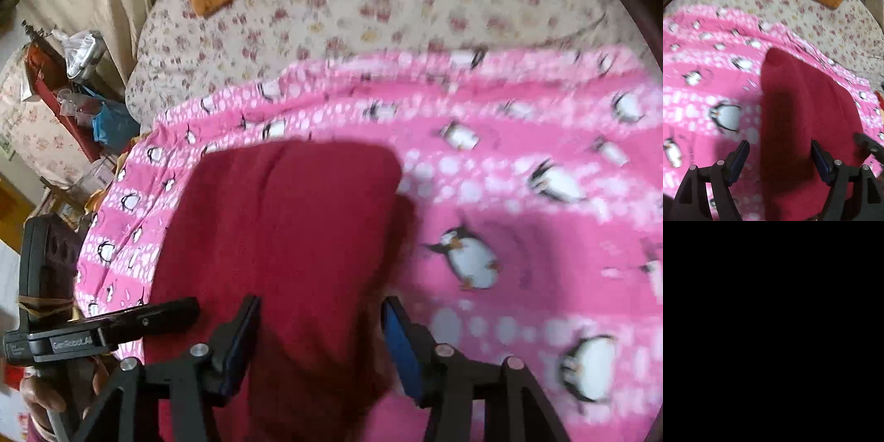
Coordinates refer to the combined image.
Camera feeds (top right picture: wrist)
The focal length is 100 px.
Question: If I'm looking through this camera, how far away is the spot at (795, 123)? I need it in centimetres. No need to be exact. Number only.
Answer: 12

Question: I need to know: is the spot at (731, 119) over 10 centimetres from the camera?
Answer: yes

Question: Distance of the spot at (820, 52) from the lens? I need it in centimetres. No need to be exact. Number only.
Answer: 35

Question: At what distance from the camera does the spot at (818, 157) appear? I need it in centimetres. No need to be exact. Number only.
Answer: 9

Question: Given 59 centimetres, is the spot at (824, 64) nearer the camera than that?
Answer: yes

